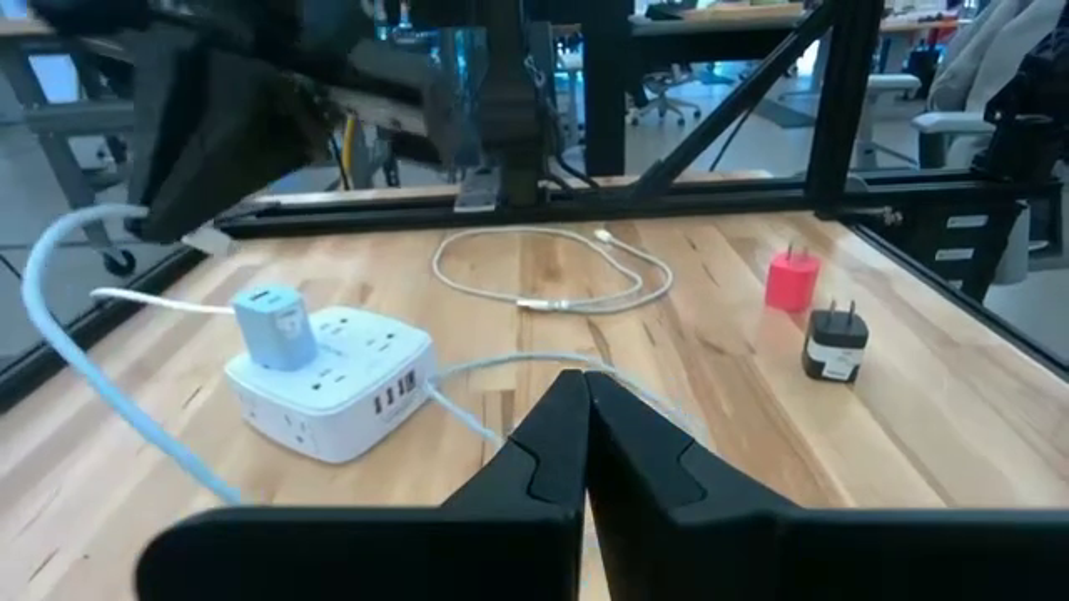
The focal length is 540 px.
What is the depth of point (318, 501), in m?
0.295
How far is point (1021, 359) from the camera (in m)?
0.378
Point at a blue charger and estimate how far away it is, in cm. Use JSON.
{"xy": [271, 326], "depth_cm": 30.7}
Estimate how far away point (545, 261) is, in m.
0.571
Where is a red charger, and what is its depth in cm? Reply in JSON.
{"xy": [789, 277], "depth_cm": 44.7}
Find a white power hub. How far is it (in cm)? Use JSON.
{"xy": [331, 383], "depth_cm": 31.6}
